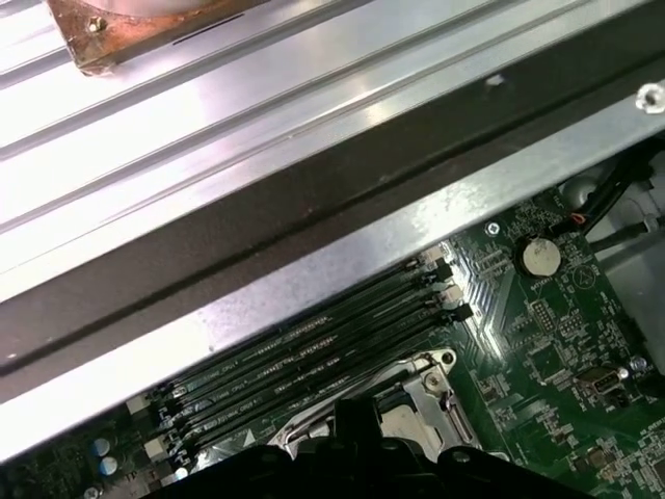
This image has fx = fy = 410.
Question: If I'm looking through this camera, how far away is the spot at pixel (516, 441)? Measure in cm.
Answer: 20.2 cm

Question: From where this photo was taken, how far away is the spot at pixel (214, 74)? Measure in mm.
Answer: 236 mm

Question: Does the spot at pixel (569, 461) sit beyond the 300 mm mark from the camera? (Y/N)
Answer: N

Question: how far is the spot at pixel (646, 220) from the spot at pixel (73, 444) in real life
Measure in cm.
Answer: 32.0 cm

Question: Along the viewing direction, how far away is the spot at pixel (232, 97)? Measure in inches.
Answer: 9.2 in

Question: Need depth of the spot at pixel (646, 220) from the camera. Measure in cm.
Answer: 23.0 cm

